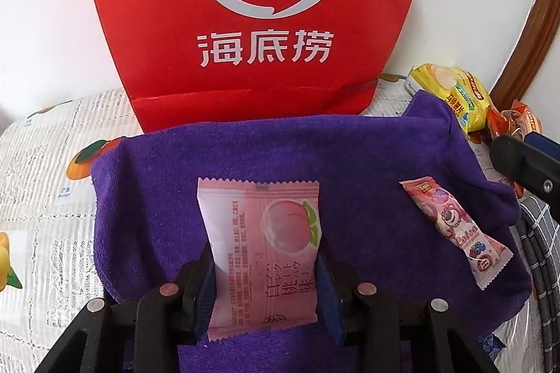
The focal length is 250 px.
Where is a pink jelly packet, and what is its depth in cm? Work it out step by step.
Pixel: (262, 228)
Endpoints: (213, 258), (316, 254)
Span in pixels = √((316 - 213)² + (258 - 254)²) = 103 px
Actual span ≈ 4.2 cm
Distance from the camera = focal length · actual span / span in pixels = 250 · 4.2 / 103 = 10.2 cm
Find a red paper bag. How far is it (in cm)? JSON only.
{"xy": [237, 6], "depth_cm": 12.9}
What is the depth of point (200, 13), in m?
0.129
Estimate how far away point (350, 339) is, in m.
0.061
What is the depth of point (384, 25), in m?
0.152
